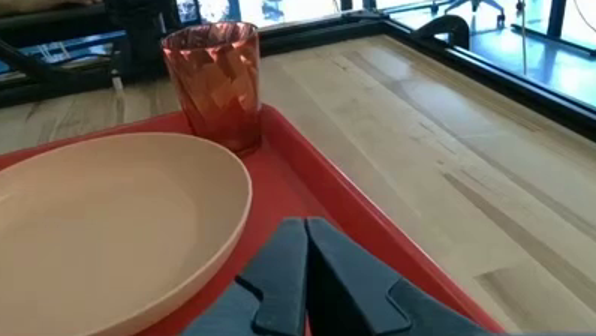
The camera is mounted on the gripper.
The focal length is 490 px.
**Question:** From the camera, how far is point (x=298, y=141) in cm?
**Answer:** 43.6

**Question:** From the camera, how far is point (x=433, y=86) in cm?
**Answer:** 58.4

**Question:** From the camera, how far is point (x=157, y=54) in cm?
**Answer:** 69.1

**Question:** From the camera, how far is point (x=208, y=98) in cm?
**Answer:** 42.6

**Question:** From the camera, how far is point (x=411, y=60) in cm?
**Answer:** 66.4

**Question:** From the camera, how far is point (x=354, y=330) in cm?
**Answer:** 6.9

